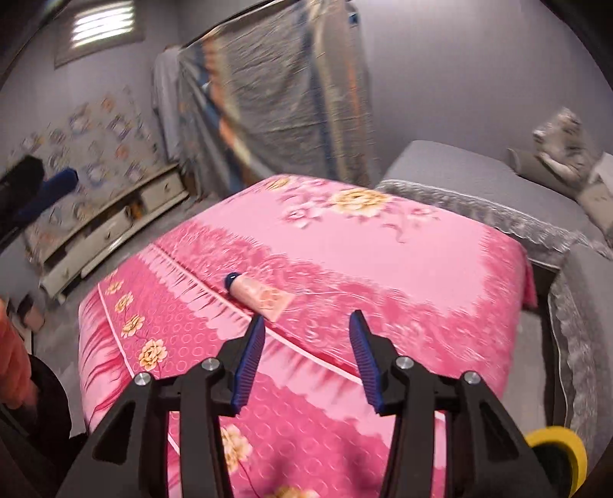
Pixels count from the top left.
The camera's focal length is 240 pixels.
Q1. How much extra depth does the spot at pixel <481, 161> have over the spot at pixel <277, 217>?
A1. About 59.0 centimetres further away.

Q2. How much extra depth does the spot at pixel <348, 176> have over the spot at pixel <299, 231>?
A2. About 97.4 centimetres further away.

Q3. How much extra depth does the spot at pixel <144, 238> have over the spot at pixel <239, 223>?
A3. About 131.2 centimetres further away.

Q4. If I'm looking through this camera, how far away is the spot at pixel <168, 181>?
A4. Looks like 212.8 centimetres.

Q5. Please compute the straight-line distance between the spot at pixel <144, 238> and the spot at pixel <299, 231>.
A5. Estimated: 204.3 centimetres.

